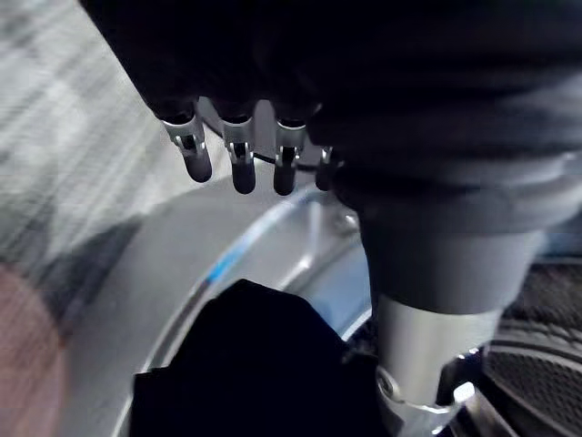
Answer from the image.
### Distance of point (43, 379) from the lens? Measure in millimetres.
Point (43, 379) sits about 242 mm away.

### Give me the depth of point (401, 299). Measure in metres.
It's about 0.081 m away.

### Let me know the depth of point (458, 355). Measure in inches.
It's 3.2 in away.

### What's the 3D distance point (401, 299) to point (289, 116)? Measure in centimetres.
I get 6.8 cm.

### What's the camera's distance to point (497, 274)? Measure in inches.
The depth is 2.6 in.

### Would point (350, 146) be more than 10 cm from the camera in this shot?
no

